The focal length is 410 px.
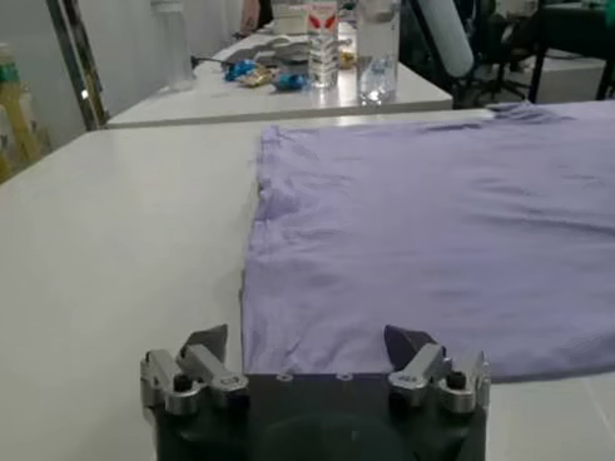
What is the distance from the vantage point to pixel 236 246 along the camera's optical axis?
1.042 feet

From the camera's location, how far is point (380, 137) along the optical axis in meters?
0.51

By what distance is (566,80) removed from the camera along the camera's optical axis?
13.141ft

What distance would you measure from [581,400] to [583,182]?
25.7 cm

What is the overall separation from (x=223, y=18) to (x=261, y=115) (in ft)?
14.57

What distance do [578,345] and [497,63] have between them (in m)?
3.99

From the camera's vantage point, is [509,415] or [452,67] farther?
[452,67]

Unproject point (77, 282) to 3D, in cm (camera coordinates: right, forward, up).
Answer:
(-16.6, 28.5, -3.7)

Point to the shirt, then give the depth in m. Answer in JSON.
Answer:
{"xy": [444, 213], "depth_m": 0.345}

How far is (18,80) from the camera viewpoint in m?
0.66

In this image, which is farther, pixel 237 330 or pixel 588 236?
pixel 588 236

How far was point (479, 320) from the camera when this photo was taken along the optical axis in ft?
0.78

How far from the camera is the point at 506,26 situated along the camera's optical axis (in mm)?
3477

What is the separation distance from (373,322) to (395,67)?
1.844 feet

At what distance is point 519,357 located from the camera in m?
0.21

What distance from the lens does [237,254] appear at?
0.31 meters

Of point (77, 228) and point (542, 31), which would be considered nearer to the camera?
point (77, 228)

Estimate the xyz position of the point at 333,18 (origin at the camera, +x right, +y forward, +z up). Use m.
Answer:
(0.048, 0.791, 0.402)
